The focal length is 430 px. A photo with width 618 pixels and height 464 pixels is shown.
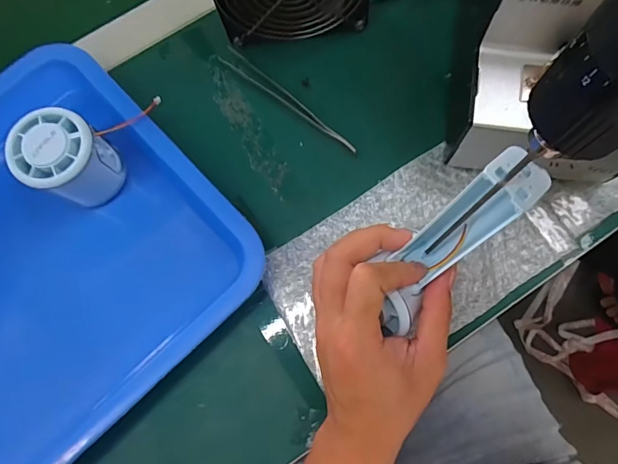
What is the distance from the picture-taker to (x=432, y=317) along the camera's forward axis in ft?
0.833

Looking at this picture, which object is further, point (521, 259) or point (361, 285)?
point (521, 259)

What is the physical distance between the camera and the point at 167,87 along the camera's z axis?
1.222 ft

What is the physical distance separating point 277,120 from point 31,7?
3.434 feet

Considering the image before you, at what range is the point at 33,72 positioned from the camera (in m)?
0.360

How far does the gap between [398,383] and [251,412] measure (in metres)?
0.131

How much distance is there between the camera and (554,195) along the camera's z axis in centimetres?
32.6

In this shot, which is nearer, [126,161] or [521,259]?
[521,259]

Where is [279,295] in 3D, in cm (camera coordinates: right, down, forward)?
(-2.2, 4.8, 33.0)

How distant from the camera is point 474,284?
30.9 centimetres

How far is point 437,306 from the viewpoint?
255mm

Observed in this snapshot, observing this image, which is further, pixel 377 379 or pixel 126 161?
pixel 126 161

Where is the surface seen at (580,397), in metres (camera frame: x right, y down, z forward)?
(0.609, 0.370, 0.934)

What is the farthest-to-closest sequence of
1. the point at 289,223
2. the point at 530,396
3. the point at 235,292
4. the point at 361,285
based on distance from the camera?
the point at 530,396, the point at 289,223, the point at 235,292, the point at 361,285

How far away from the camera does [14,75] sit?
359mm

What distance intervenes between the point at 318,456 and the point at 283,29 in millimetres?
323

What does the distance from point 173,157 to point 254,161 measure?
62mm

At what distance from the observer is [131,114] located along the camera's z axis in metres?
0.337

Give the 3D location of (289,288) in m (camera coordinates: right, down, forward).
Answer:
(-0.014, 0.043, 0.329)

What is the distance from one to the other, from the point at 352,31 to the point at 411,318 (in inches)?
9.93

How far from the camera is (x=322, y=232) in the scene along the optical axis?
332mm

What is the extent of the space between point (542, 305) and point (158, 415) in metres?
0.941

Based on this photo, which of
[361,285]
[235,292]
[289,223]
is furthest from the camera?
[289,223]
